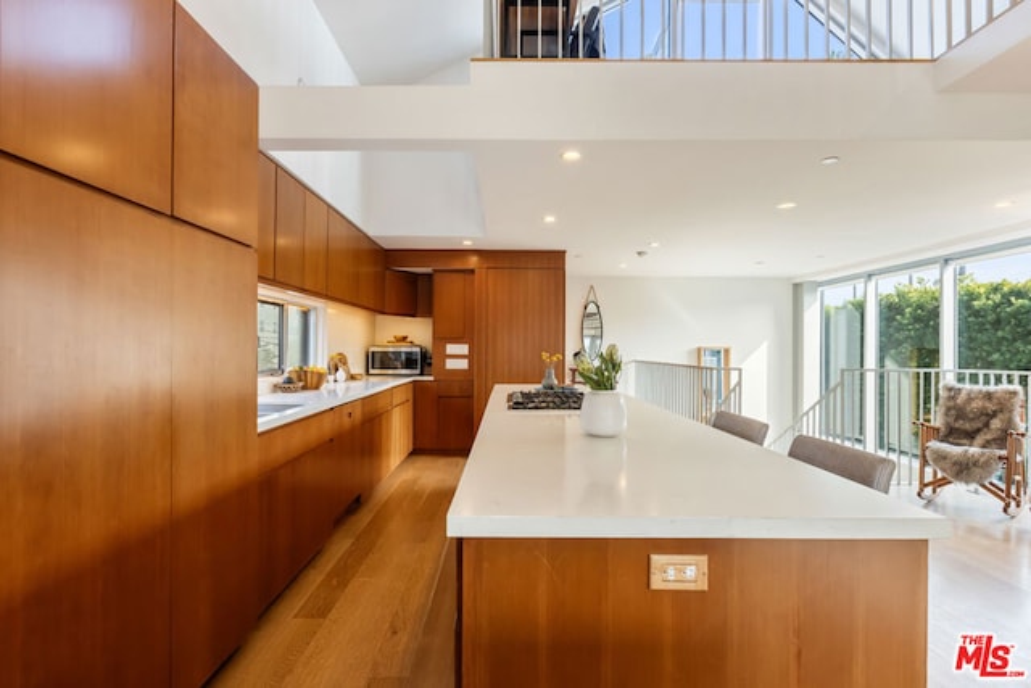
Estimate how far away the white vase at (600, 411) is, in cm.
170.3
